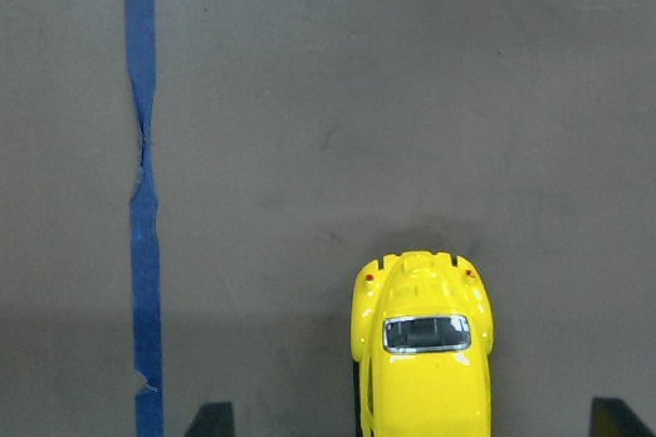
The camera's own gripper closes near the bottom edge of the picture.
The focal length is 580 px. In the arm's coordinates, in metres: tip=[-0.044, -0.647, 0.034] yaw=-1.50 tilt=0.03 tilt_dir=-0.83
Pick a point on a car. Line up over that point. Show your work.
Car: at (424, 406)
Where the gripper would land: (410, 418)
Error right in the image: about 0.003 m
Error up in the image: about 0.007 m
Image right, in the arm's axes = (cos(yaw), sin(yaw)) = (cos(-1.50), sin(-1.50)) = (0.071, -0.997)
Image up, in the arm's axes = (-sin(yaw), cos(yaw)) = (0.997, 0.071)
Move = error right * image right + error up * image up = 0.003 * (0.071, -0.997) + 0.007 * (0.997, 0.071) = (0.007, -0.002) m
Target = tip + move = (-0.044, -0.647) + (0.007, -0.002) = (-0.037, -0.649) m
Length of the move = sqrt(0.007^2 + (-0.002)^2) = 0.007 m
Lined up already (within 0.02 m)? 0.007 < 0.02, so yes
